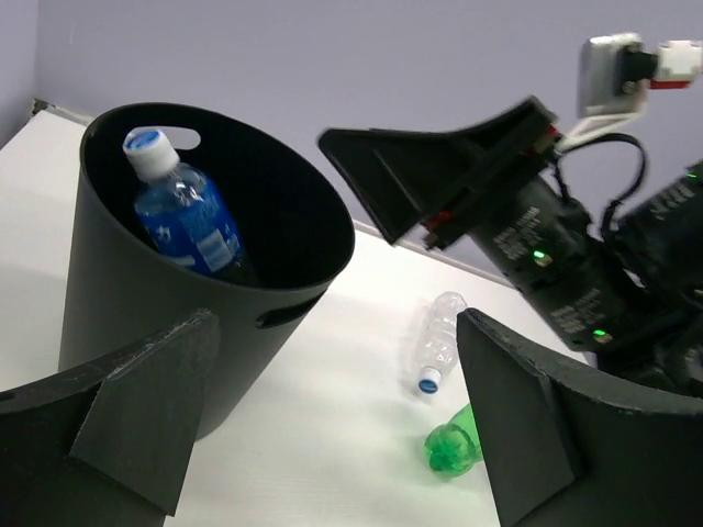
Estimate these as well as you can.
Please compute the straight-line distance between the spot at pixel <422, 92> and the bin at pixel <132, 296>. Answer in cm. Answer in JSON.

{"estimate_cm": 60.3}

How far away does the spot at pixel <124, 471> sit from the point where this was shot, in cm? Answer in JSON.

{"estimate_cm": 9.1}

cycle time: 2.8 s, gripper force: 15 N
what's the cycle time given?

the cycle time is 2.8 s.

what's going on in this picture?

a robot's wrist camera looks over a white table with a black bin that has a plastic bottle in it, two more bottles lying on the table, and another robot arm on the right.

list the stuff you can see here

a black bin, a bottle with a blue label, a clear bottle, a green bottle, a white table, a second robot arm and the gripper's dark fingers.

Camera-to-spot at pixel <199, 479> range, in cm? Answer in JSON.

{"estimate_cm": 39.2}

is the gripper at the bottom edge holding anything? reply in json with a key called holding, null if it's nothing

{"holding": null}

